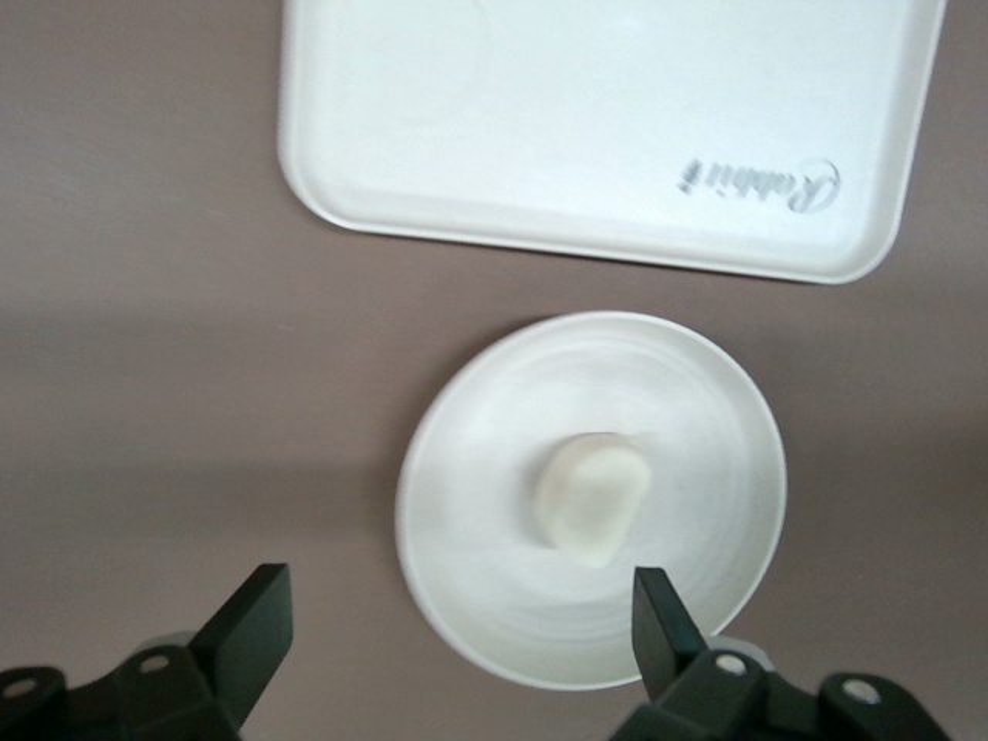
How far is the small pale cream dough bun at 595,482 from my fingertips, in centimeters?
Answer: Approx. 14.1cm
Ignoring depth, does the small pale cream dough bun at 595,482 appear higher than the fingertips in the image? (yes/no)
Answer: Yes
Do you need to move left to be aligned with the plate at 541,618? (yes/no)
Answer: No
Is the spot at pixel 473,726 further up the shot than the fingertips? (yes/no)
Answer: No
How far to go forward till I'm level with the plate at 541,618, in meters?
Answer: Approx. 0.143m
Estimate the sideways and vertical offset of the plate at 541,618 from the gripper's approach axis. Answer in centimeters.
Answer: Right by 3.2cm, then down by 7.7cm
